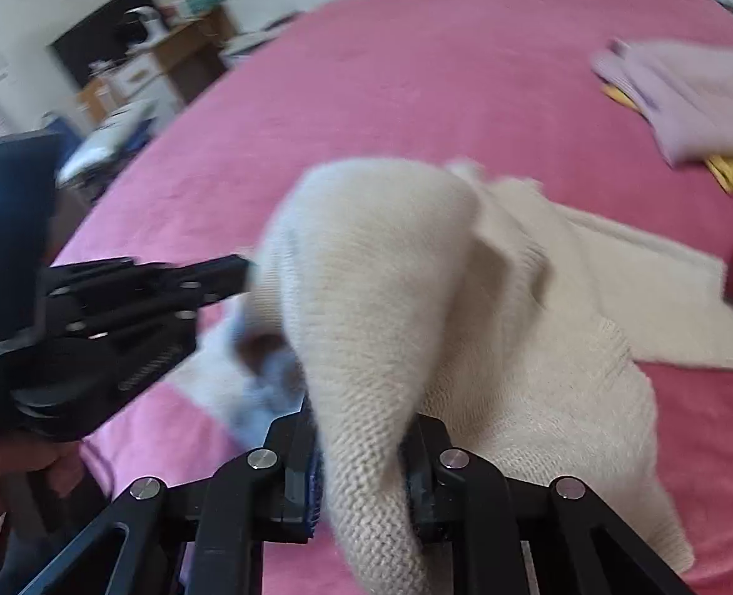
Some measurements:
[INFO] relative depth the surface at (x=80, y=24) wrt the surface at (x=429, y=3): 577 mm
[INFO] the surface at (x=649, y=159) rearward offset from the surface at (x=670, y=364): 105 mm
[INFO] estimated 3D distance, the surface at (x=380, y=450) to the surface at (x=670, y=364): 211 mm
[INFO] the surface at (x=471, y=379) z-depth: 150 mm
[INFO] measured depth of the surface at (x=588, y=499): 63 mm
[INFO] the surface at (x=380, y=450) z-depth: 84 mm
